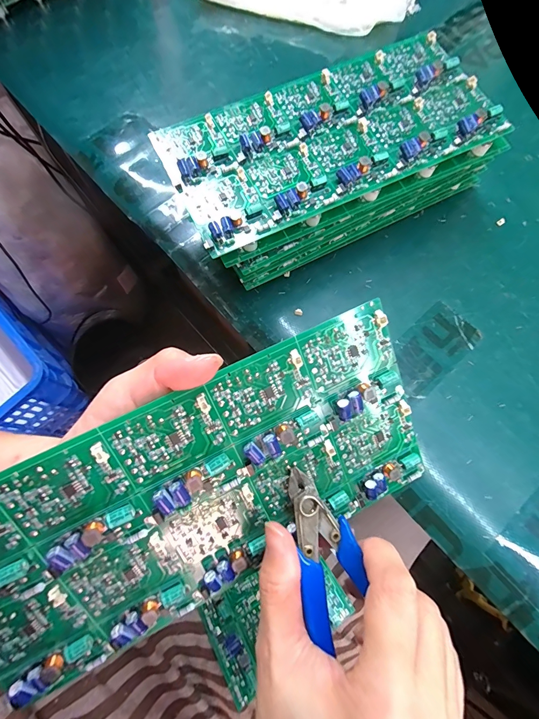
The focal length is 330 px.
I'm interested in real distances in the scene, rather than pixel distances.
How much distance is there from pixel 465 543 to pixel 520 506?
0.05 meters

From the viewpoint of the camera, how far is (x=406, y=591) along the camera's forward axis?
5.40 inches

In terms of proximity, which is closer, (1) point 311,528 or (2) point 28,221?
(1) point 311,528

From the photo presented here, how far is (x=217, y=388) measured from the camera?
143 mm

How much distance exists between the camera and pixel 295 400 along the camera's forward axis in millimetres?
156

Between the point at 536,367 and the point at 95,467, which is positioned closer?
the point at 95,467

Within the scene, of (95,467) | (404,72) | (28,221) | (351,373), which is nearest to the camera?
(95,467)

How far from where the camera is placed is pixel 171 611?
0.16 metres

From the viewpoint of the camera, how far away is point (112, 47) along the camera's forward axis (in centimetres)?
33.9

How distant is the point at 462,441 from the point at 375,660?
0.15 metres

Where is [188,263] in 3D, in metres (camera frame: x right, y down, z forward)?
(-0.066, -0.078, 0.270)

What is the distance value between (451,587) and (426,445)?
0.68 m

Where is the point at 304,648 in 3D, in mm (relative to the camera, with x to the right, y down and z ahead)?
(15, 128, 147)

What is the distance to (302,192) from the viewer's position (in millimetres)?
203

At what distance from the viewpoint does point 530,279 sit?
0.872 ft

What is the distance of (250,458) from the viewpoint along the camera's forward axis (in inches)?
6.12

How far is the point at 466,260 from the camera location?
0.893 feet

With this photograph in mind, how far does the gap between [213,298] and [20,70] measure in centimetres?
35.5

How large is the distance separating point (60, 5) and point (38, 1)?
0.92 inches

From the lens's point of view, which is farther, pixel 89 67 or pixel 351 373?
pixel 89 67

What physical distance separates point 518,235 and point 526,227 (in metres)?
0.01

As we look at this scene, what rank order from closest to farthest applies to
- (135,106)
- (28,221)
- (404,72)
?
1. (404,72)
2. (135,106)
3. (28,221)

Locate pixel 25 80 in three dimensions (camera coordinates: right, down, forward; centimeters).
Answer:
(-25.7, -29.3, 34.9)
